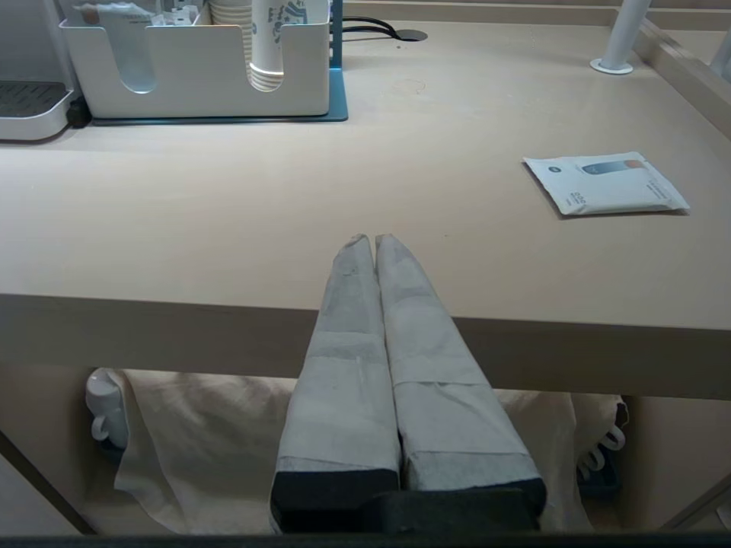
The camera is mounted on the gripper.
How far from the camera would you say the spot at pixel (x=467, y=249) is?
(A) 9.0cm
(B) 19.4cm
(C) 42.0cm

C

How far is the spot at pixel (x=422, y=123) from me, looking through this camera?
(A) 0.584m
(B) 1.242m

A

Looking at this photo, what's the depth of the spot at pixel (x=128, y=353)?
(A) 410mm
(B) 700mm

A

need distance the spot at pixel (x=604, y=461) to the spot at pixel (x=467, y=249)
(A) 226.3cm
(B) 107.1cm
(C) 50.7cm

C

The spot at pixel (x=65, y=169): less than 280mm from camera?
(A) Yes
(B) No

B

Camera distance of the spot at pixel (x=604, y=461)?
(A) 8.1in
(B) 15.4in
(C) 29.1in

C

